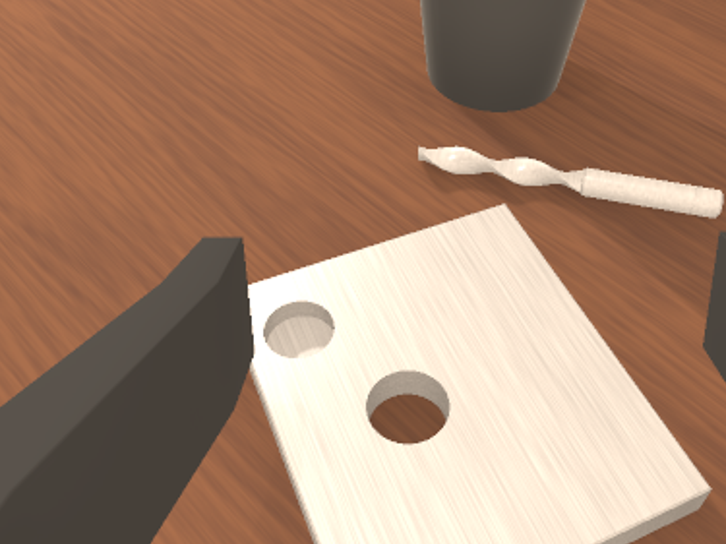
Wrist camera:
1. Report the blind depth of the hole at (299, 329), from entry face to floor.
Approximately 0.6 cm.
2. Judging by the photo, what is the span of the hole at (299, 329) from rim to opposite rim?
Approximately 1.7 cm.
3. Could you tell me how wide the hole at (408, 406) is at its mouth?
Approximately 1.9 cm.
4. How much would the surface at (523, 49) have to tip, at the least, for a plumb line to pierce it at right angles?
Approximately 83°.
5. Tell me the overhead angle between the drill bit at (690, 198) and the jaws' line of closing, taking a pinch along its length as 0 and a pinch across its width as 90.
Approximately 13°.
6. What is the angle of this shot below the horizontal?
Approximately 50°.
